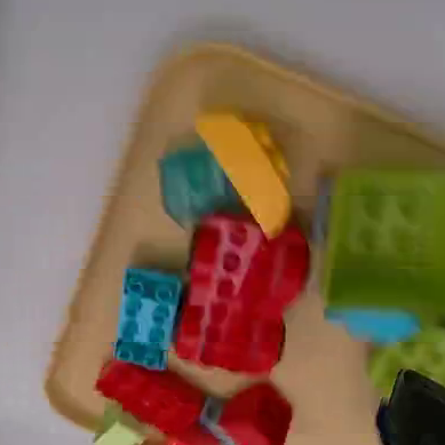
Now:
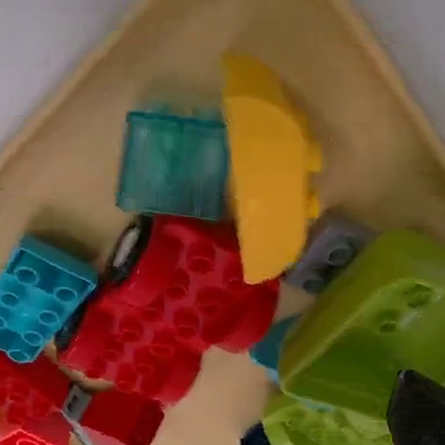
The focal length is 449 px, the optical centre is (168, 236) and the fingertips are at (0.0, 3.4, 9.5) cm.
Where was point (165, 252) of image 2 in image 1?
[211, 239]
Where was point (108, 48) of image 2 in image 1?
[133, 133]
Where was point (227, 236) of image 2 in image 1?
[249, 216]
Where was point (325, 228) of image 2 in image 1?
[319, 190]
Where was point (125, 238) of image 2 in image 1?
[189, 245]
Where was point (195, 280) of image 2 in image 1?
[240, 252]
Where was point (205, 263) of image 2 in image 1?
[241, 238]
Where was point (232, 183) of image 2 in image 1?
[229, 179]
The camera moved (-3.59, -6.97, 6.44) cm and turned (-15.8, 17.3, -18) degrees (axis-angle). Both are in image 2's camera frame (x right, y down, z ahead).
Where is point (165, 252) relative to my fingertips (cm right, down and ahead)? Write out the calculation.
Match in image 1: (211, 239)
Lens distortion: small
With the camera's turn undone = (211, 239) rotated by (15.8, -17.3, 18) degrees = (92, 104)
Shift in y = 104 − 252 = -148 px
Pixels from centre = 104 − 236 = -132 px
Depth = (focal length × move down − pixels from centre × move ahead) / shift = (449 × (-6.97) − (-132) × 6.44) / (-148) = (-3129.53 − (-850.08)) / (-148) = -2279.45 / (-148) = 15.4 cm
Right of the camera = (x − centre x) × depth / focal length = (165 − 168) × 15.4 / 449 = -0.1 cm
Down from the camera = (y − centre y) × depth / focal length = (252 − 236) × 15.4 / 449 = 0.5 cm
From the fingertips = (right, down, depth) − fingertips = (-0.1, 0.5, 15.4) − (0.0, 3.4, 9.5) = (-0.1, -2.9, 5.9) cm
Would closing now pinch that exact spot? no
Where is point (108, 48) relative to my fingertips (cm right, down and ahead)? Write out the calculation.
Match in image 1: (133, 133)
Lens distortion: small
With the camera's turn undone = (133, 133) rotated by (15.8, -17.3, 18) degrees = (41, -52)
Shift in y = -52 − 48 = -100 px
Pixels from centre = -52 − 236 = -288 px
Depth = (focal length × move down − pixels from centre × move ahead) / shift = (449 × (-6.97) − (-288) × 6.44) / (-100) = (-3129.53 − (-1854.72)) / (-100) = -1274.81 / (-100) = 12.7 cm
Right of the camera = (x − centre x) × depth / focal length = (108 − 168) × 12.7 / 449 = -1.7 cm
Down from the camera = (y − centre y) × depth / focal length = (48 − 236) × 12.7 / 449 = -5.3 cm
From the fingertips = (right, down, depth) − fingertips = (-1.7, -5.3, 12.7) − (0.0, 3.4, 9.5) = (-1.7, -8.7, 3.2) cm
Would closing now pinch that exact spot? no
